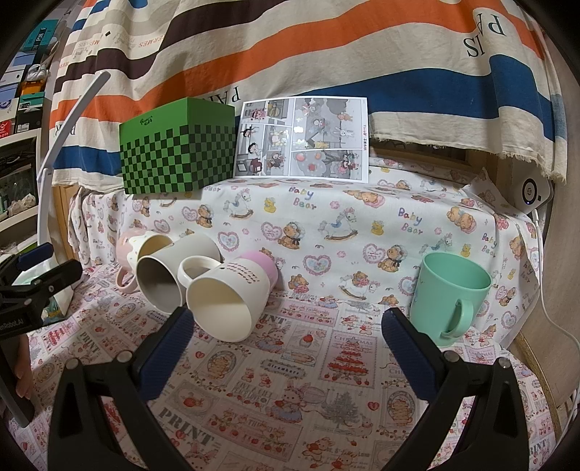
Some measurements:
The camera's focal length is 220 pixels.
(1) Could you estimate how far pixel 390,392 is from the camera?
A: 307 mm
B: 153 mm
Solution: B
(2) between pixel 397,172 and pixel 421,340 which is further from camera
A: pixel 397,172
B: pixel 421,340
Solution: A
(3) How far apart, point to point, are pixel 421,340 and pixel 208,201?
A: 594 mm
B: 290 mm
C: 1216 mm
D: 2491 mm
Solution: B
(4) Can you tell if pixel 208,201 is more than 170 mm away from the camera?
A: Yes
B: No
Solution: A
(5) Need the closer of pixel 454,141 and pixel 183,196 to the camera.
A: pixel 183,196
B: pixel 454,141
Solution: B
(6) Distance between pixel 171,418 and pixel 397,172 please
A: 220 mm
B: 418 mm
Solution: B
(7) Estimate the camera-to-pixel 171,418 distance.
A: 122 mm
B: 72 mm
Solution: A
